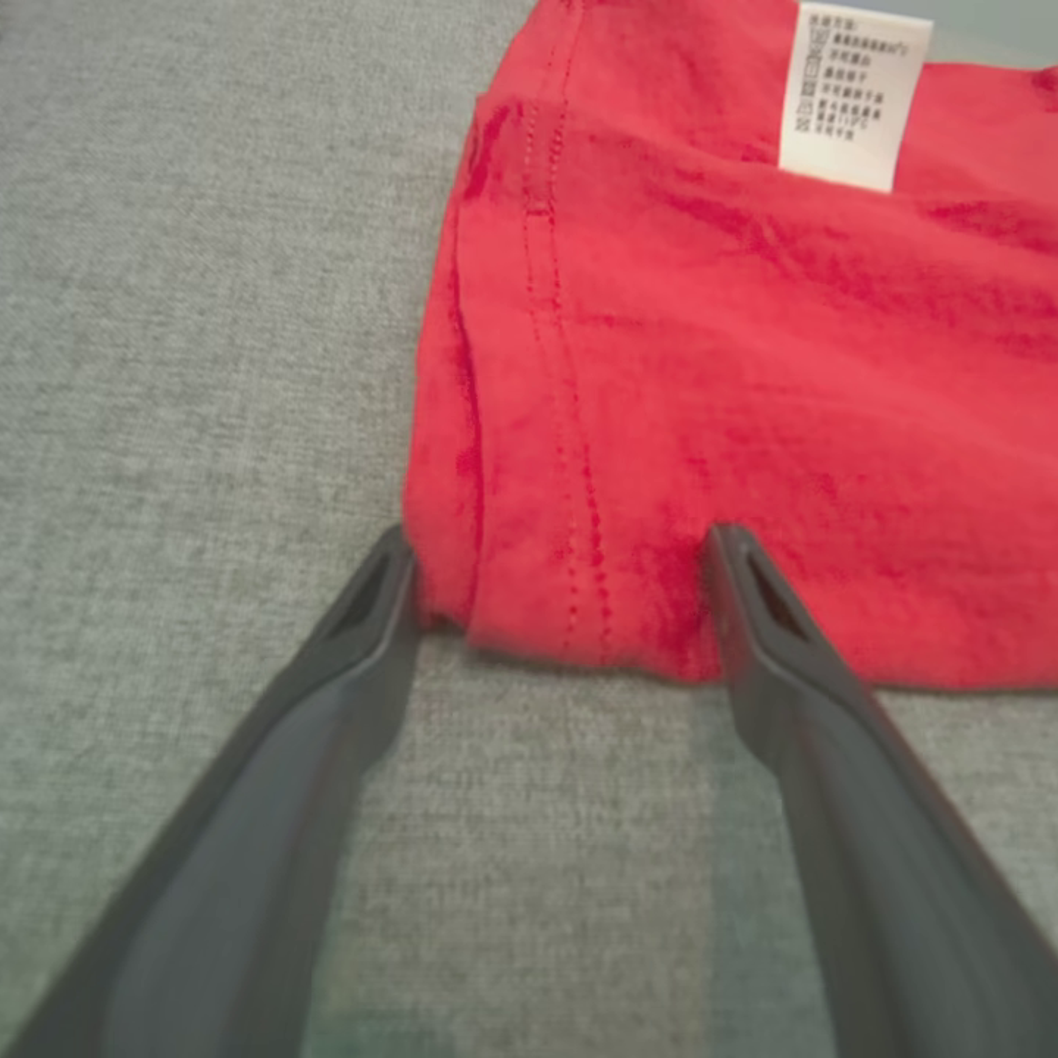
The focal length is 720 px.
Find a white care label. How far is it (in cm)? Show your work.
Pixel: (857, 60)
Edges: (788, 84), (908, 106)
Apparent size = sqrt((908 - 788)**2 + (106 - 84)**2) = 122 px
True size ~ 2.4 cm
Depth = focal length * true size / apparent size = 720 * 2.4 / 122 = 14.2 cm
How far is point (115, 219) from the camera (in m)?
0.119
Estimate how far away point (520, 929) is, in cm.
7.6
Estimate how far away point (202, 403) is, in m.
0.102
